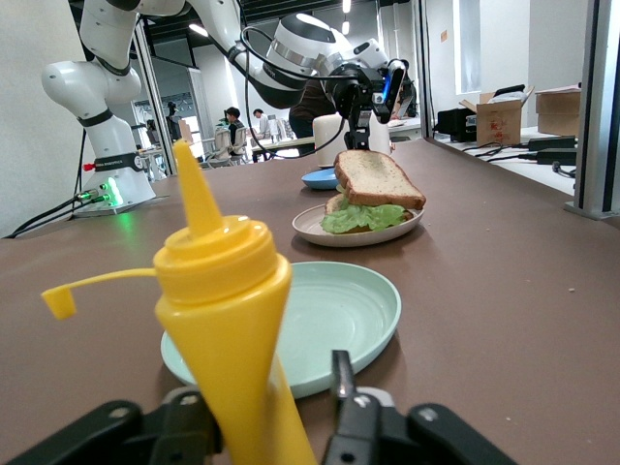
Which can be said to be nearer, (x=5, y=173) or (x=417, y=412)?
(x=417, y=412)

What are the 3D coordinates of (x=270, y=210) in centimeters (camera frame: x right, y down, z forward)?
(-8.6, -4.8, 77.7)

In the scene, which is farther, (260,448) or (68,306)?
(68,306)

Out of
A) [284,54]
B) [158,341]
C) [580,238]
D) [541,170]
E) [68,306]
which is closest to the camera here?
[68,306]

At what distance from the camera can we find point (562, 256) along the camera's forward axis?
1.288ft

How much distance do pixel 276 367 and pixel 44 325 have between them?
1.353 feet

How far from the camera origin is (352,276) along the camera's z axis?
0.38 meters

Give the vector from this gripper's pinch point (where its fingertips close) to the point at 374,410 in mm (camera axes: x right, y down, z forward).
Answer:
(29, -7, -52)

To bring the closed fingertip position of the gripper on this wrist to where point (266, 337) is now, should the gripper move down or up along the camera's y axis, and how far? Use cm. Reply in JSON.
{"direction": "up", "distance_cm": 2.9}

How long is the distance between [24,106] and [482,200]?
4.581 feet

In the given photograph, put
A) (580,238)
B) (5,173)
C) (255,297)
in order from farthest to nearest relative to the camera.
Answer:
(5,173) > (580,238) > (255,297)

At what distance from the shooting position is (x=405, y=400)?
9.29 inches

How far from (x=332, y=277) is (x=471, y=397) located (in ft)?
0.60

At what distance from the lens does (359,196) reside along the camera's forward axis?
1.637ft

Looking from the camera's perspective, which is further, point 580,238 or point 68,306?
point 580,238

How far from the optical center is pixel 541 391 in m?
0.23

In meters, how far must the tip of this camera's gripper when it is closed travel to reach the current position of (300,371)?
0.11

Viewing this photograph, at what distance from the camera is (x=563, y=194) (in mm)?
594

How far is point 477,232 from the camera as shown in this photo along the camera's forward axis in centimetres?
49.4

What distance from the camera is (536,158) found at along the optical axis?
0.87 metres

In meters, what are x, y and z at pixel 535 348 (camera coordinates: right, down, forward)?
(0.158, 0.081, 0.264)

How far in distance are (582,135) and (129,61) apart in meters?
1.06

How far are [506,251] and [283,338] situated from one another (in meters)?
0.28

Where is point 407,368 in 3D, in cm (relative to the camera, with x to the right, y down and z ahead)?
(6.7, 9.5, 26.3)

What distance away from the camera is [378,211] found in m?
0.49

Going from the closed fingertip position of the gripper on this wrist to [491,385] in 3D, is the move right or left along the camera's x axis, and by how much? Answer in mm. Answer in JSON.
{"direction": "right", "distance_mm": 125}
